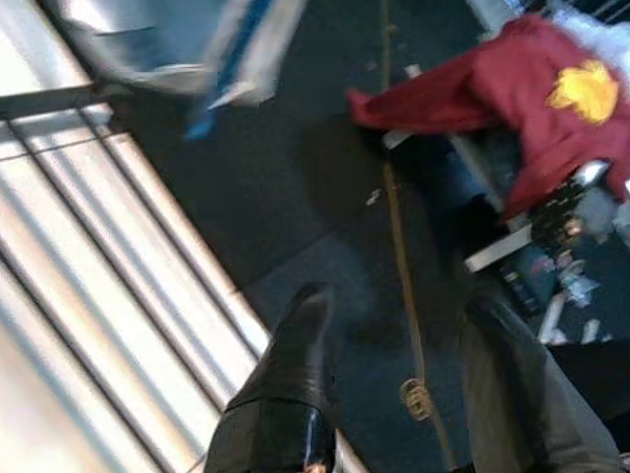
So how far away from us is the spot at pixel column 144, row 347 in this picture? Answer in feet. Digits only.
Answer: 2.7
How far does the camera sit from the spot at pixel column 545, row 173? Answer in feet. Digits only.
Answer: 4.0
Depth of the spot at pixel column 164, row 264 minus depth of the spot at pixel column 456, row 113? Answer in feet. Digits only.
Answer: -1.2
